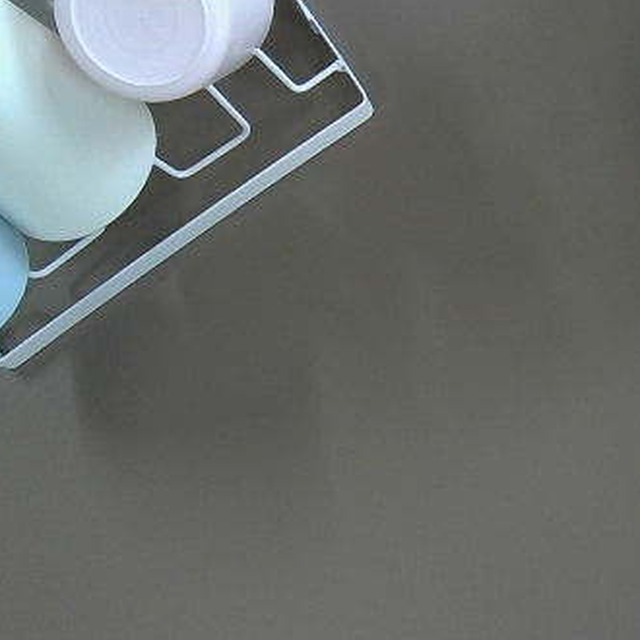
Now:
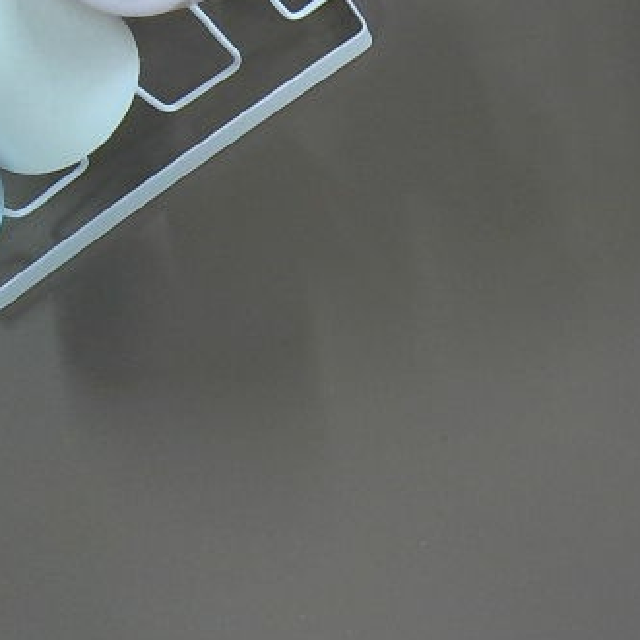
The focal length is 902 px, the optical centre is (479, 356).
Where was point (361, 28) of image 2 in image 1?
[363, 99]
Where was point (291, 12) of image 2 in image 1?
[297, 85]
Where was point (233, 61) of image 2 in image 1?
[243, 130]
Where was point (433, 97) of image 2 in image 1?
[430, 164]
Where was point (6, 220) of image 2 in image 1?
[30, 281]
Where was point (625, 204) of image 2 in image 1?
[611, 263]
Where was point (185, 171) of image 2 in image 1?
[196, 233]
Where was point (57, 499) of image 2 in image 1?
[72, 545]
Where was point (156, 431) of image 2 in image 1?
[167, 480]
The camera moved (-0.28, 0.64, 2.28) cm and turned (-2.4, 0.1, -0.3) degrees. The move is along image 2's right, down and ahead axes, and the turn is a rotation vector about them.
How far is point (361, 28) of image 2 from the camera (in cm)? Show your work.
Same point in image 1: (363, 99)
Lens distortion: small
Without the rotation = (363, 99) rotated by (2.4, -0.1, 0.3) degrees = (361, 57)
Shift in y = 57 - 28 = 29 px
Pixels from centre = 57 - 356 = -299 px
Depth = (focal length · move down - pixels from centre · move ahead) / shift = (902 · 0.64 - (-299) · 2.28) / 29 = (577.28 - (-681.72)) / 29 = 1259 / 29 = 43.4 cm
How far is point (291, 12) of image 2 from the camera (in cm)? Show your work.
Same point in image 1: (297, 85)
Lens distortion: small
Without the rotation = (297, 85) rotated by (2.4, -0.1, 0.3) degrees = (294, 42)
Shift in y = 42 - 12 = 30 px
Pixels from centre = 42 - 356 = -314 px
Depth = (focal length · move down - pixels from centre · move ahead) / shift = (902 · 0.64 - (-314) · 2.28) / 30 = (577.28 - (-715.92)) / 30 = 1293.2 / 30 = 43.1 cm
